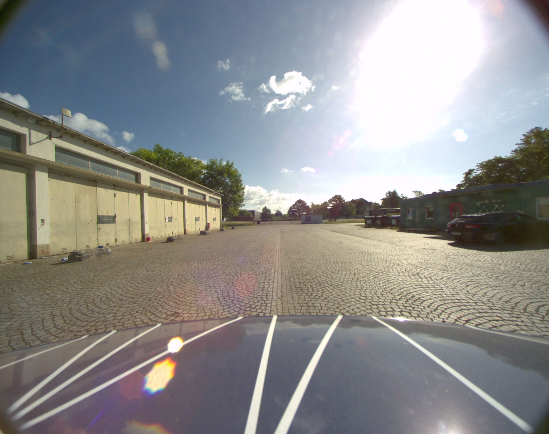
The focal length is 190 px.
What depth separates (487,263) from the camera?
6622 millimetres

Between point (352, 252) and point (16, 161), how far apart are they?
1364cm

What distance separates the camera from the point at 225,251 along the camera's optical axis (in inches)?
395

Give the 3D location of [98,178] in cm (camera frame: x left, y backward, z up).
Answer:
(921, -1001, 208)

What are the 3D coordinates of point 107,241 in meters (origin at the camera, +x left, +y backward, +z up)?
(9.39, -10.80, -1.24)

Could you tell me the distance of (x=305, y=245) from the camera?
38.3ft

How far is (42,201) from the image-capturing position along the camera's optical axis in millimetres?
7766

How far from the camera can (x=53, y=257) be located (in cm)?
818

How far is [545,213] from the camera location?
1061 cm

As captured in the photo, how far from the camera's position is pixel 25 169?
7372 millimetres

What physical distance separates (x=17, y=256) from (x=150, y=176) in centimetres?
855

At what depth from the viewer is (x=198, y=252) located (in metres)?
9.72

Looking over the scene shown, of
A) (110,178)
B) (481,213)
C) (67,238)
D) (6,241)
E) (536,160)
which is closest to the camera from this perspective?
(6,241)

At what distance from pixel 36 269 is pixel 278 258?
857cm

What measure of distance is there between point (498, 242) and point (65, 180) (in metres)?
19.7

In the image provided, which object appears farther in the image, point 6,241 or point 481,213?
point 481,213

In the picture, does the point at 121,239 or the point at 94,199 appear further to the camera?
the point at 121,239

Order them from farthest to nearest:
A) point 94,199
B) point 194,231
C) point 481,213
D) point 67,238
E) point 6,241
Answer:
point 194,231, point 481,213, point 94,199, point 67,238, point 6,241

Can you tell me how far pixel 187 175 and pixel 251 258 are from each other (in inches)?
1092

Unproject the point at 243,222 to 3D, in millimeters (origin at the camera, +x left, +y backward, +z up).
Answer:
(8937, -54040, -890)

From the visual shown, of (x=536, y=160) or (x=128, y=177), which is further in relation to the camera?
(x=536, y=160)

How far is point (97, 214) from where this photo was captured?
10.3m

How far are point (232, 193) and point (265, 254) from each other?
27.8m
